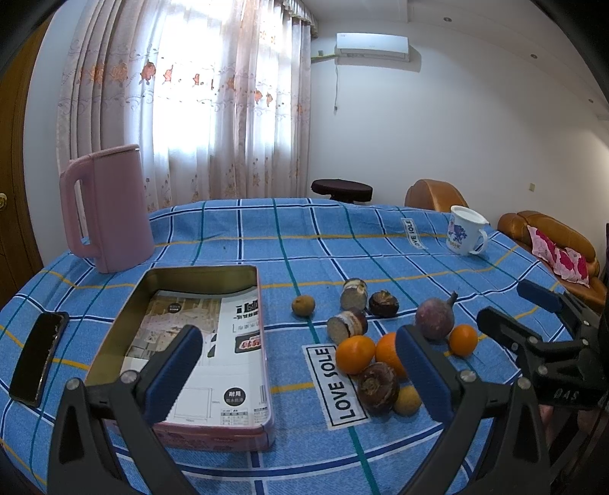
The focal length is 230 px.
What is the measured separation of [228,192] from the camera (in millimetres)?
1429

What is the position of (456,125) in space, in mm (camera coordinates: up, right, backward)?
(1467, 1729, -1769)

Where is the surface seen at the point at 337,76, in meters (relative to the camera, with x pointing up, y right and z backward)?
(2.101, 0.456, -2.018)

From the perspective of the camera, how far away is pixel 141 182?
34.0 centimetres

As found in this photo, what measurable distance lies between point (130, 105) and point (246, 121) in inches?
35.17

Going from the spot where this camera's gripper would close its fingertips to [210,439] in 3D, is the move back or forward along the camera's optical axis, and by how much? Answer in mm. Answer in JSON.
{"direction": "back", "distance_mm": 19}

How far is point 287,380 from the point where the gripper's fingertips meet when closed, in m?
0.095

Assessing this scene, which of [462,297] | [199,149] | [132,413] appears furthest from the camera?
[199,149]

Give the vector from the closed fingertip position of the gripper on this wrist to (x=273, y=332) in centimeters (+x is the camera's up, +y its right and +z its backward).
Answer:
(-4.4, -2.7, -11.5)

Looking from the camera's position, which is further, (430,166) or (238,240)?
(430,166)

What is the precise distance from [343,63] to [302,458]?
3.040 meters

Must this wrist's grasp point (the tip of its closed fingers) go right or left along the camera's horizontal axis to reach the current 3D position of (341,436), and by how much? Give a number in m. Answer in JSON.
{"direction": "right", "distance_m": 0.035}

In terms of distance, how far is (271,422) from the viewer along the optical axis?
12.0 cm

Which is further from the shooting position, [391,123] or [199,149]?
[391,123]

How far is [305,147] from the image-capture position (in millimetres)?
2315

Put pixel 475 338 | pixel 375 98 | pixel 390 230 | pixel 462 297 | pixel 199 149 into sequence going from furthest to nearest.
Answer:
1. pixel 375 98
2. pixel 199 149
3. pixel 390 230
4. pixel 462 297
5. pixel 475 338

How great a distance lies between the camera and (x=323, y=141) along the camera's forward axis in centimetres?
242.7

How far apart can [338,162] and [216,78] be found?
173.2 centimetres

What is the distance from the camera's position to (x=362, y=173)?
2435 millimetres

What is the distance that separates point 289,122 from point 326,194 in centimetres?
80.3

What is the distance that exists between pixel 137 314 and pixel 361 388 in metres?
0.251

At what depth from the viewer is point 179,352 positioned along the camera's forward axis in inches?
3.19

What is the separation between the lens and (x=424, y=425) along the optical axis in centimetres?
13.9

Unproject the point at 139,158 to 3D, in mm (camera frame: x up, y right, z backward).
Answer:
(184, -285, -318)

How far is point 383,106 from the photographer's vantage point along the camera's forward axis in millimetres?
2010

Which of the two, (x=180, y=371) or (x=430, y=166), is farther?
(x=430, y=166)

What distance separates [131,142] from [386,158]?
2377mm
